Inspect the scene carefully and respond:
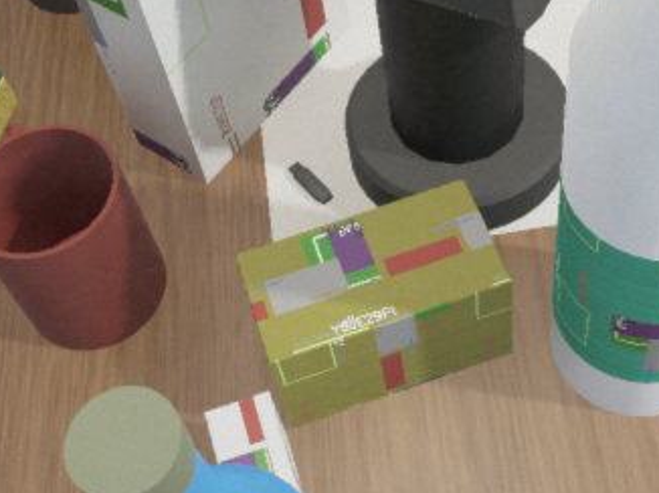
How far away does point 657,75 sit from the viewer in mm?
385

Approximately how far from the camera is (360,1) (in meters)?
0.765

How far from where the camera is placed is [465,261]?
55.9 cm

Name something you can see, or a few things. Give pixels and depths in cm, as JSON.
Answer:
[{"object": "box", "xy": [379, 302], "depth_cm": 55.3}, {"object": "mug", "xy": [49, 209], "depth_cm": 66.1}]

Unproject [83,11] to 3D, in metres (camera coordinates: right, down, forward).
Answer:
(-0.134, -0.129, 0.616)

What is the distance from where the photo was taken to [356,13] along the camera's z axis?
760mm

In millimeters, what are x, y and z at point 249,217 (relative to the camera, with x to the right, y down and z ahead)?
(-48, -18, 684)

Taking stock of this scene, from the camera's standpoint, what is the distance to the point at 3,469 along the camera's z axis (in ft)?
2.030

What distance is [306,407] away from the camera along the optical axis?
593 mm

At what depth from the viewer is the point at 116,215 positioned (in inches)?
22.93

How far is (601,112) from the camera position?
0.406 metres
